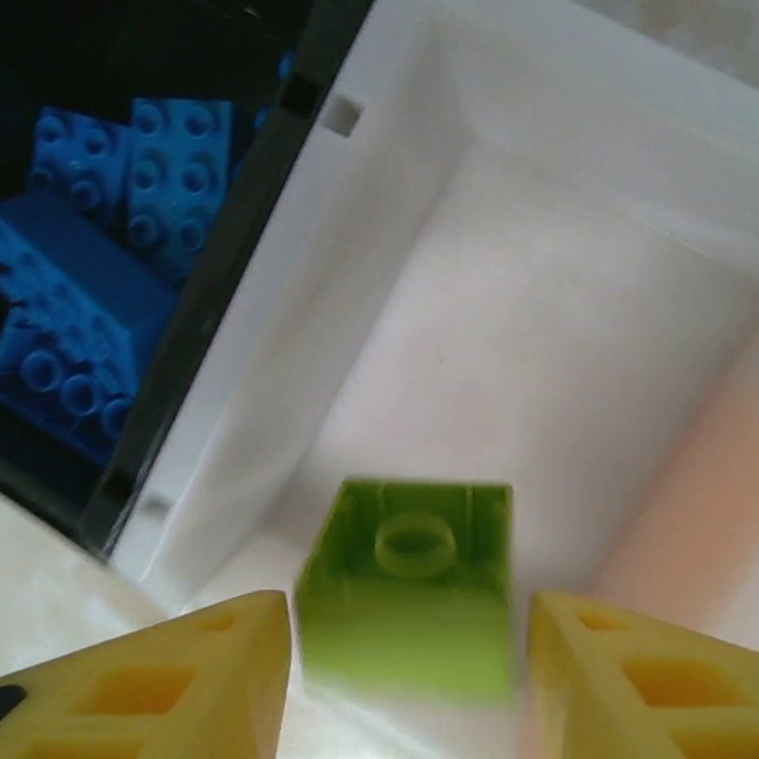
Operator: If only the left half of the picture were kept, would the part of the white container at 562,334 be cropped out?
Robot: Yes
Operator: If the photo were rotated 180 degrees, which side would the white container at 562,334 end up on, left or right?
Robot: Left
